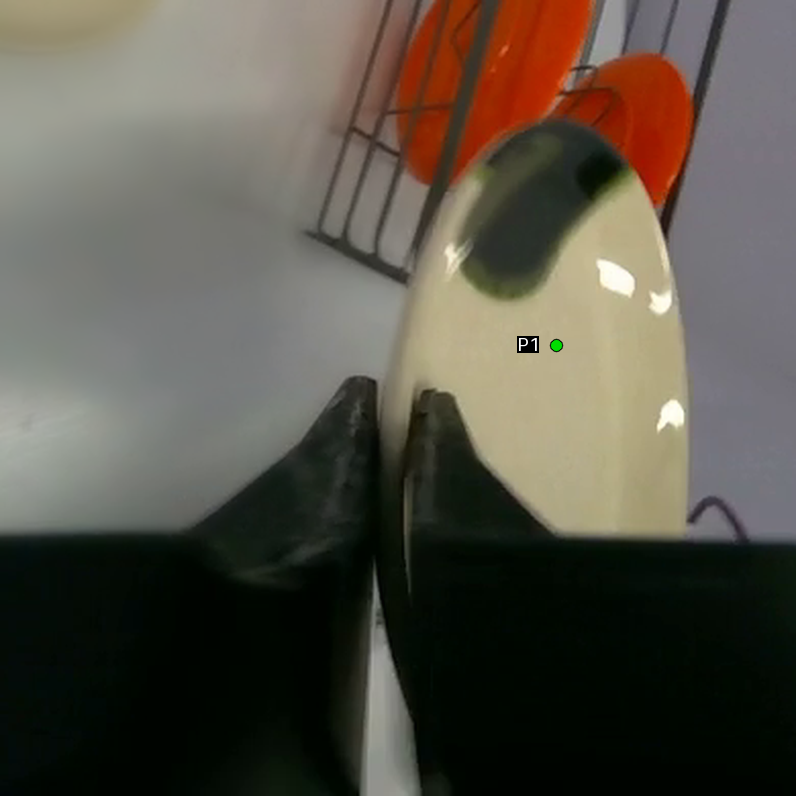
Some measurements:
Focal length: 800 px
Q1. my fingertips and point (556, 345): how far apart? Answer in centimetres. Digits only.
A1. 6.5

